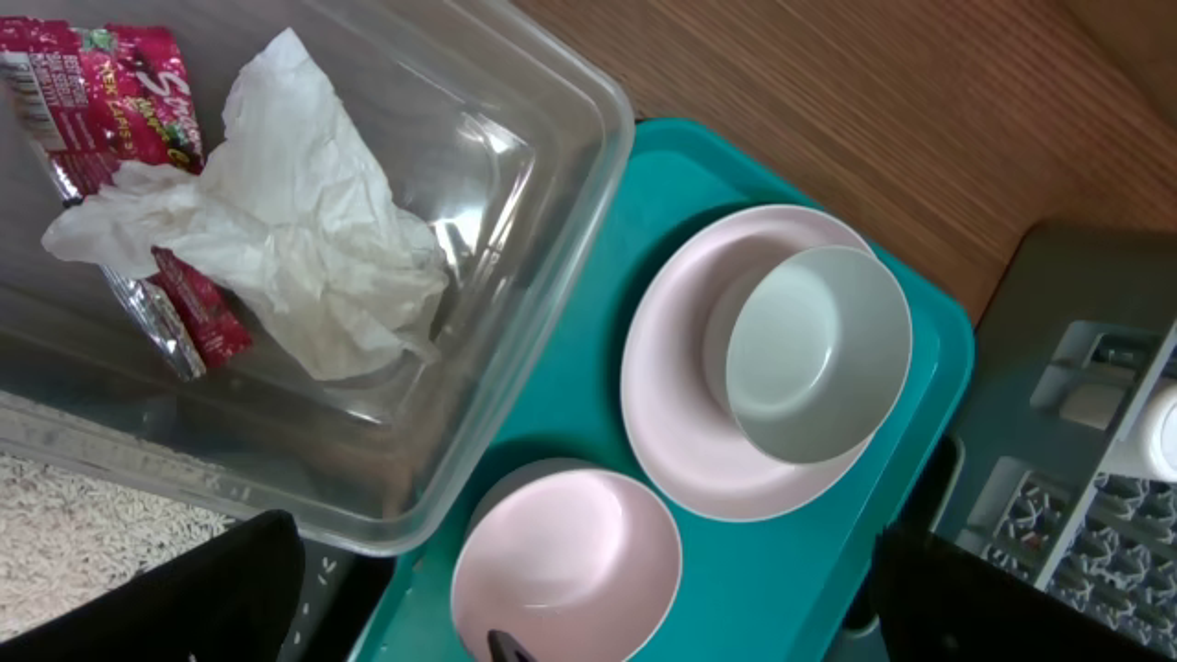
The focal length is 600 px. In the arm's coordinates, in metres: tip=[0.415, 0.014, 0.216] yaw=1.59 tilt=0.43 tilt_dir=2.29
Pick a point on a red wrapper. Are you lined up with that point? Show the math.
Red wrapper: pixel (111, 92)
Where the gripper would land: (442, 323)
Error right in the picture ≈ -0.122 m
Error up in the picture ≈ 0.097 m
Picture right, in the arm's axes = (cos(yaw), sin(yaw)) = (cos(1.59), sin(1.59)) = (-0.019, 1.000)
Picture up, in the arm's axes = (-sin(yaw), cos(yaw)) = (-1.000, -0.019)
Move = error right × picture right + error up × picture up = -0.122 × (-0.019, 1.000) + 0.097 × (-1.000, -0.019) = (-0.095, -0.124) m
Goal = tip + move = (0.415, 0.014) + (-0.095, -0.124) = (0.320, -0.110) m
Distance to move = √((-0.095)² + (-0.124)²) = 0.156 m
Lined up (within 0.02 m)? 0.156 ≥ 0.02, so no
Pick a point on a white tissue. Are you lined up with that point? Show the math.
White tissue: pixel (297, 221)
Where the gripper would land: (442, 323)
Error right in the picture ≈ -0.060 m
Error up in the picture ≈ 0.050 m
Picture right, in the arm's axes = (cos(yaw), sin(yaw)) = (cos(1.59), sin(1.59)) = (-0.019, 1.000)
Picture up, in the arm's axes = (-sin(yaw), cos(yaw)) = (-1.000, -0.019)
Move = error right × picture right + error up × picture up = -0.060 × (-0.019, 1.000) + 0.050 × (-1.000, -0.019) = (-0.049, -0.061) m
Goal = tip + move = (0.415, 0.014) + (-0.049, -0.061) = (0.366, -0.047) m
Distance to move = √((-0.049)² + (-0.061)²) = 0.078 m
Lined up (within 0.02 m)? 0.078 ≥ 0.02, so no
